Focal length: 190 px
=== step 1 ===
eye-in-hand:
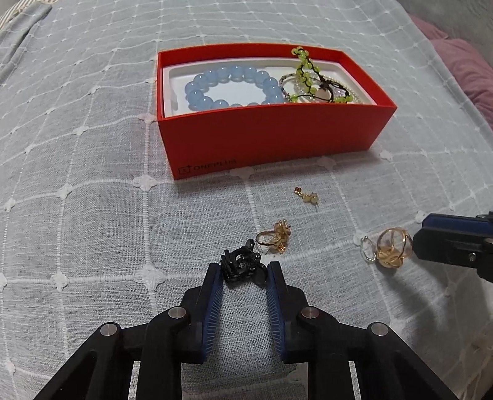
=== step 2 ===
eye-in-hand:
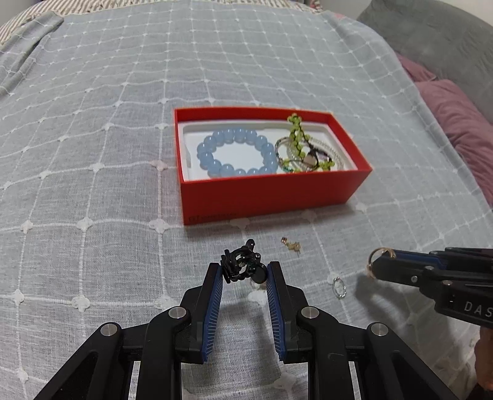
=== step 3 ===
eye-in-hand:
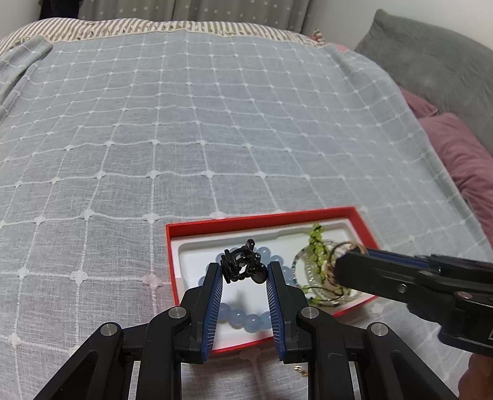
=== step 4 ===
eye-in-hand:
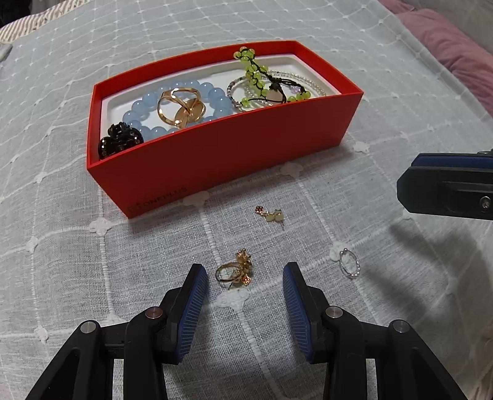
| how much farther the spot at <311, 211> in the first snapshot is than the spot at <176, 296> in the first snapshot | 38 millimetres |
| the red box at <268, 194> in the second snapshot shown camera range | 187 millimetres |
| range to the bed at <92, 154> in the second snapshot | 213 millimetres |
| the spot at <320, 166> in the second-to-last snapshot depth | 367 millimetres |
